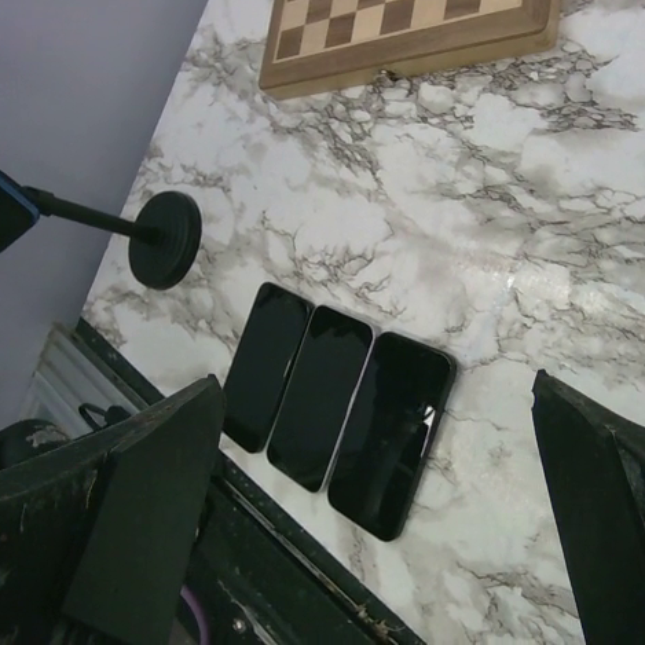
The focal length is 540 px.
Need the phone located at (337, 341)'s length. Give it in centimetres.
14.3

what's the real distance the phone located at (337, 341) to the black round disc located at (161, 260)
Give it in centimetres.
26.2

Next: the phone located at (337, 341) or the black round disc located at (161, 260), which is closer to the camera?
phone

